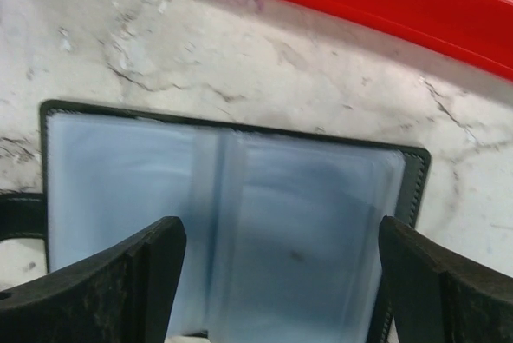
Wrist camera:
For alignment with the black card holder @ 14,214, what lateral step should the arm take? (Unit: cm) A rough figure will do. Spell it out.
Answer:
eleven centimetres left
